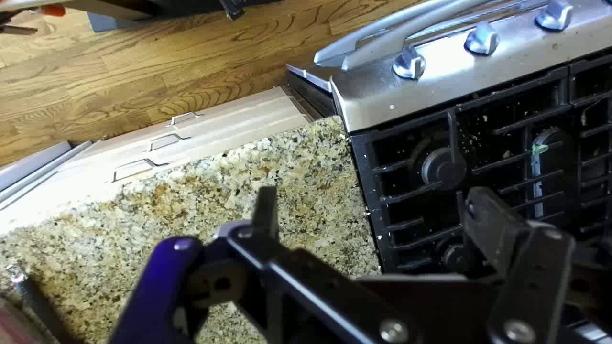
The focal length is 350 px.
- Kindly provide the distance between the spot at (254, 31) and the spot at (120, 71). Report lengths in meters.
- Approximately 0.531 m.
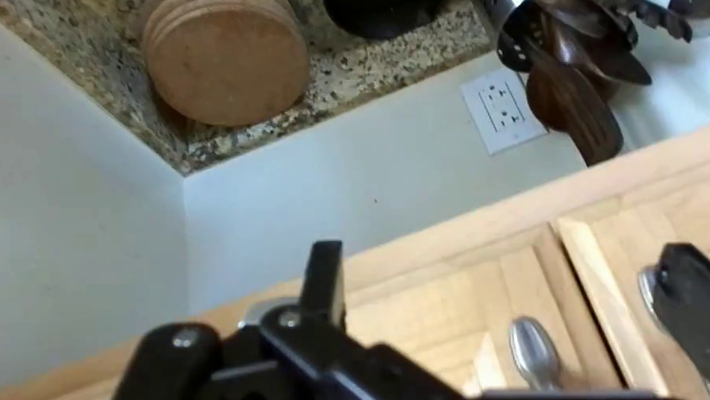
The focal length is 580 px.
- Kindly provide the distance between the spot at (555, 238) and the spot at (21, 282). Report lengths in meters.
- Approximately 0.420 m.
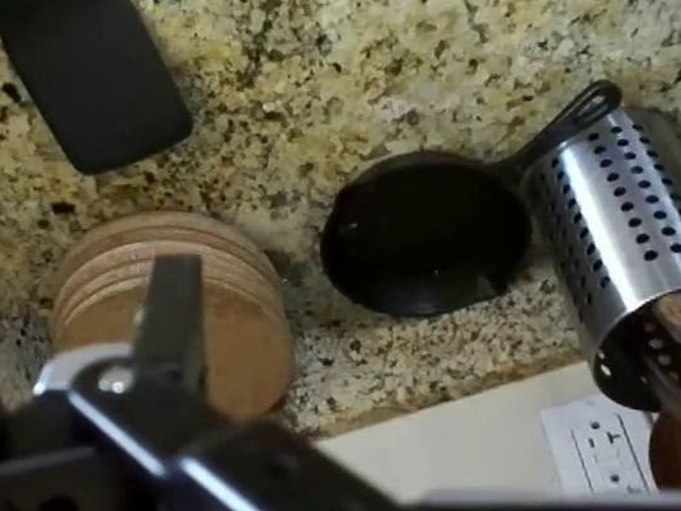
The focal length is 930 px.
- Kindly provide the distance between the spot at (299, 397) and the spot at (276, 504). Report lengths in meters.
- Approximately 0.677 m.
